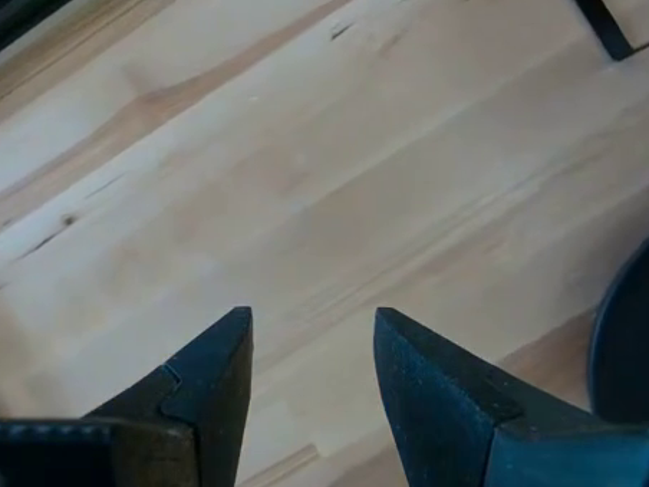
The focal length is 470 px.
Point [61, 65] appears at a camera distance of 0.27m.
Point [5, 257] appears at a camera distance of 0.27m.
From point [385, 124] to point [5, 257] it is 0.25m.
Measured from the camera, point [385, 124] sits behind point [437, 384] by 0.20m.
